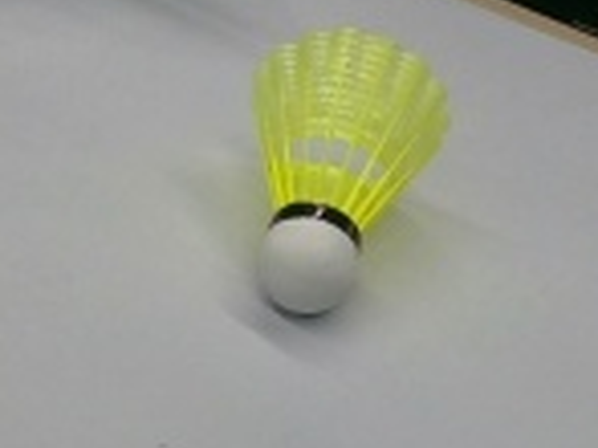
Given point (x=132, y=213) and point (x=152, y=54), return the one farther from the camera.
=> Point (x=152, y=54).
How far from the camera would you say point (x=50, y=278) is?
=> 9.4 inches.
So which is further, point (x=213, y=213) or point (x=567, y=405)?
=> Point (x=213, y=213).
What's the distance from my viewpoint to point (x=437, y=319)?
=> 10.2 inches.
